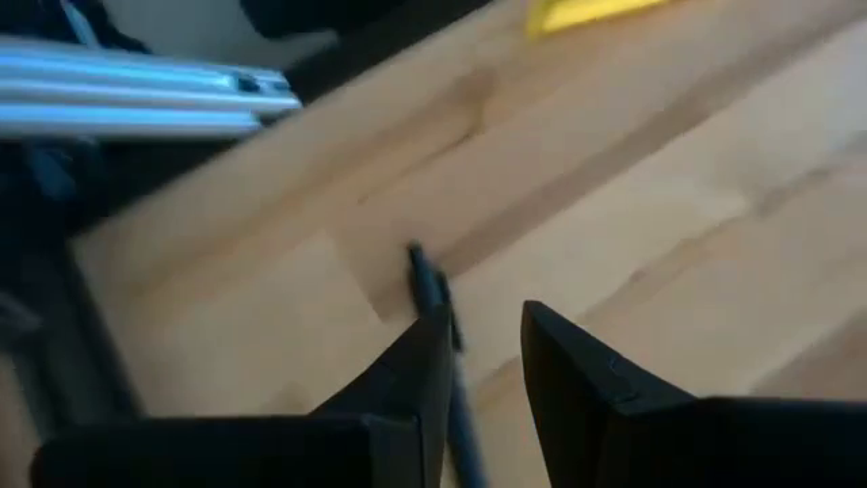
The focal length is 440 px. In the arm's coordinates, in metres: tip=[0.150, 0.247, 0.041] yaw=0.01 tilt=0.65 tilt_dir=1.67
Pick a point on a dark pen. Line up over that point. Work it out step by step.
Dark pen: at (434, 293)
Spot straight below the gripper: (481, 336)
Error right in the picture ≈ -0.016 m
Error up in the picture ≈ 0.015 m
Picture right, in the arm's axes = (cos(yaw), sin(yaw)) = (cos(0.01), sin(0.01)) = (1.000, 0.010)
Picture up, in the arm's axes = (-sin(yaw), cos(yaw)) = (-0.010, 1.000)
Move = error right * picture right + error up * picture up = -0.016 * (1.000, 0.010) + 0.015 * (-0.010, 1.000) = (-0.016, 0.015) m
Target = tip + move = (0.150, 0.247) + (-0.016, 0.015) = (0.134, 0.262) m
Length of the move = sqrt((-0.016)^2 + 0.015^2) = 0.022 m
Lined up before moving (within 0.02 m)? 0.022 >= 0.02, so no
